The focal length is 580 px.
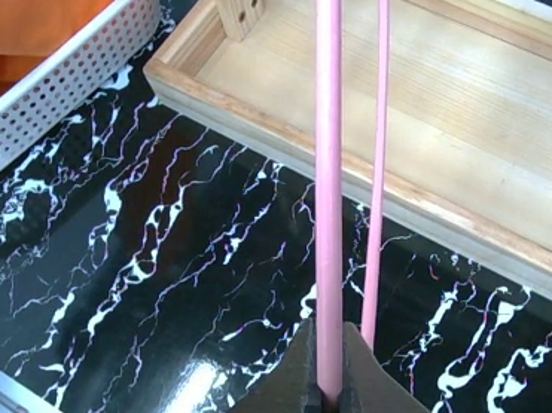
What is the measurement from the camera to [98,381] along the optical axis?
48.8 cm

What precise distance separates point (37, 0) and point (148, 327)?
28.2 centimetres

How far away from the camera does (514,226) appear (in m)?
0.484

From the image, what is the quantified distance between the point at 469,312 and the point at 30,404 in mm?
371

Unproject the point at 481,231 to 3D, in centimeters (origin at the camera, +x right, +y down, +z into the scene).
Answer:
(16.0, 1.9, 44.2)

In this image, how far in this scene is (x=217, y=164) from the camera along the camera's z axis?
560 millimetres

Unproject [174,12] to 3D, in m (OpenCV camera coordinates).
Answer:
(-0.105, -0.203, 0.647)

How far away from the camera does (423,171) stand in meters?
0.519

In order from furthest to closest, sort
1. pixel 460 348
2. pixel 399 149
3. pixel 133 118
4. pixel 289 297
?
pixel 133 118 > pixel 399 149 > pixel 289 297 > pixel 460 348

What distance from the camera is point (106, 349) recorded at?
0.499m

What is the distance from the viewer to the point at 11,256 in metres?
0.551

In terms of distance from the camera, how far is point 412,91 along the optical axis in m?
0.557

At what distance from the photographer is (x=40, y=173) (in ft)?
1.916

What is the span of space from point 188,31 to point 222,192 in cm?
15.3

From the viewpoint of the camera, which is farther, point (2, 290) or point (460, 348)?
point (2, 290)

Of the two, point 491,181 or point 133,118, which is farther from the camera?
point 133,118

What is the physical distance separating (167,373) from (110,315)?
0.243 ft

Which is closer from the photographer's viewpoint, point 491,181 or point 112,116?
point 491,181

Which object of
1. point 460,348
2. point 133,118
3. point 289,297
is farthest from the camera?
point 133,118

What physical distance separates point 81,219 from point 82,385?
15.3 cm

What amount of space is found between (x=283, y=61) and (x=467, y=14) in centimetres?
18.5

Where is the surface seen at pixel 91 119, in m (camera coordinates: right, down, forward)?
(-0.180, -0.084, 0.602)

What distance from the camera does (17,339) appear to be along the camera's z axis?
0.515 meters
